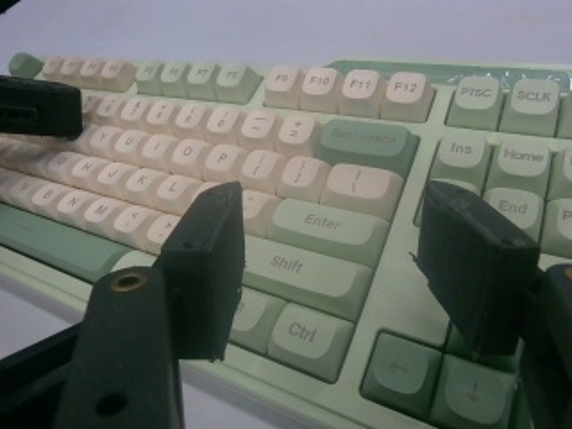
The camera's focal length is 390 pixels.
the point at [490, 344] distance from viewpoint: 7.6 cm.
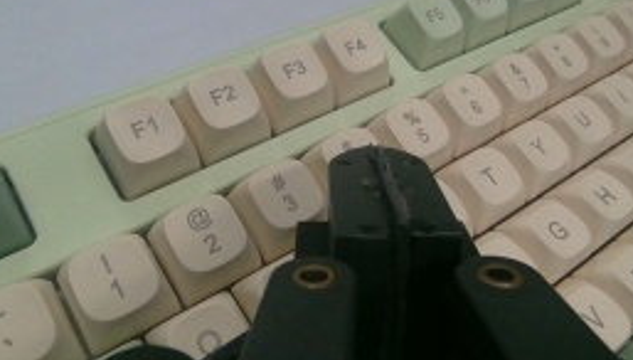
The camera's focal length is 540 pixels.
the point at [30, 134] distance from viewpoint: 11.6 cm.
